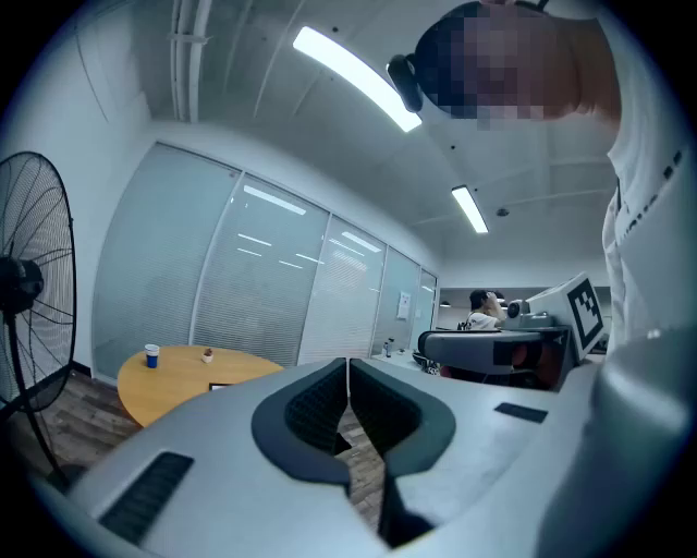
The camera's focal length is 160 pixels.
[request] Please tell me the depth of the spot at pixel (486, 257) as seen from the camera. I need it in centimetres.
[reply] Roughly 322.1 centimetres.
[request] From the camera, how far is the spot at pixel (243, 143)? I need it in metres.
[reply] Roughly 1.333 metres.
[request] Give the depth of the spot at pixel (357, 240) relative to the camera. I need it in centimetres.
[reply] Roughly 229.4 centimetres.
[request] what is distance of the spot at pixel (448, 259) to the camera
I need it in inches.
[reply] Roughly 152.3 inches.
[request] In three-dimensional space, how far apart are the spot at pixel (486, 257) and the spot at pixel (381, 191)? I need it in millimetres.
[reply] Roughly 2954 millimetres.
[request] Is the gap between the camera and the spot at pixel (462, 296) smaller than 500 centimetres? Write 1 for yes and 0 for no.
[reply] 1
